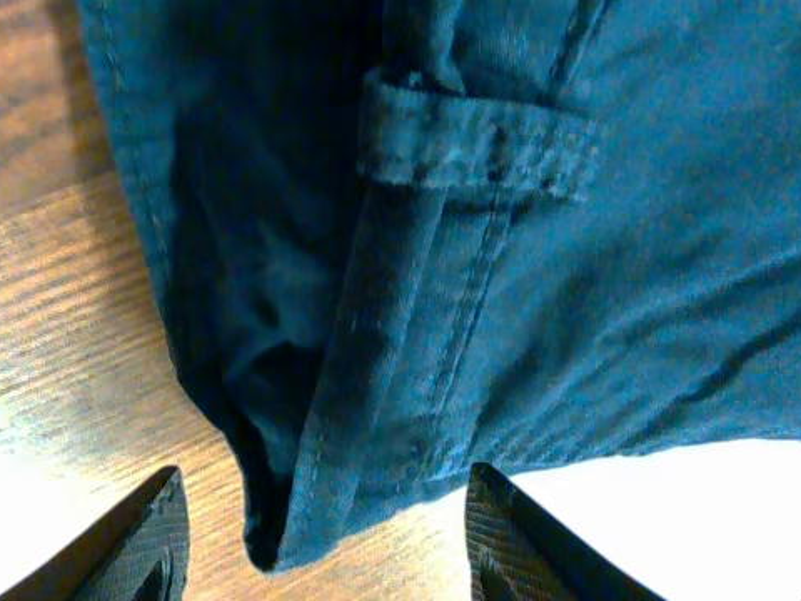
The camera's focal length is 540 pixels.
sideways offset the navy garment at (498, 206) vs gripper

3.3cm right

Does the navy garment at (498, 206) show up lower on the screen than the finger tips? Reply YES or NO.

NO

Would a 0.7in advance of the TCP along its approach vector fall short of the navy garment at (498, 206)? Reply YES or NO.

YES

